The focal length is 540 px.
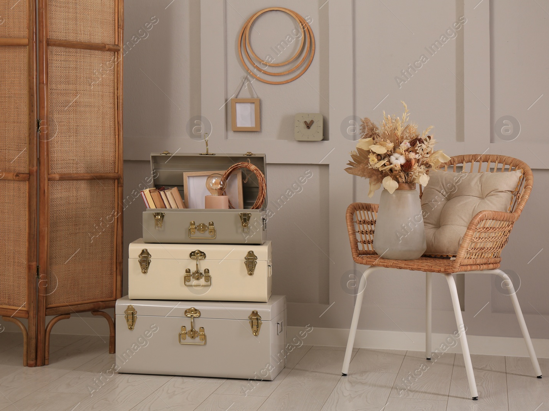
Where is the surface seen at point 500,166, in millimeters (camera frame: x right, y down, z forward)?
(1036, -180, 2489)

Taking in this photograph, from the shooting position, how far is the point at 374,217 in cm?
240

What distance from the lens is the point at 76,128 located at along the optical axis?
2415mm

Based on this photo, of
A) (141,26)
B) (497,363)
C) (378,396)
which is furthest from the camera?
(141,26)

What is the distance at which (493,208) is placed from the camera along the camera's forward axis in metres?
2.15

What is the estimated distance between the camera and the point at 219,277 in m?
2.22

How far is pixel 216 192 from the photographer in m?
2.36

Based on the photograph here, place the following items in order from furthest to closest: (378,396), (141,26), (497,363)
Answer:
(141,26)
(497,363)
(378,396)

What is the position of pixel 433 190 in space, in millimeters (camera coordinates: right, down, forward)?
(686, -67, 2351)

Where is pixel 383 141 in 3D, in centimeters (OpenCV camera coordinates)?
(40, -24, 201)

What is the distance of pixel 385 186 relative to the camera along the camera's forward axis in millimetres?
2046

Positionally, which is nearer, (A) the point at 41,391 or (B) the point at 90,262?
(A) the point at 41,391

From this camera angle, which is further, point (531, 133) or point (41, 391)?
point (531, 133)

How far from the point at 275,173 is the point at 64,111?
1.02m

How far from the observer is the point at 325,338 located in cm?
269

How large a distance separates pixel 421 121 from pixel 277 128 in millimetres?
693

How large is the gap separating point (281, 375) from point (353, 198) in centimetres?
91

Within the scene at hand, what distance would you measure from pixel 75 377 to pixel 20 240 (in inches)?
25.1

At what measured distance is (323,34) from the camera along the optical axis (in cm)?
265

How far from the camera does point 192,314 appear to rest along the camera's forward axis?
86.2 inches

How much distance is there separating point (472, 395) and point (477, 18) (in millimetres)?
1646

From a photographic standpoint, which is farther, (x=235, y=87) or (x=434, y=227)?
(x=235, y=87)

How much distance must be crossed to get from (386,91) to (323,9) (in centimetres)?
51
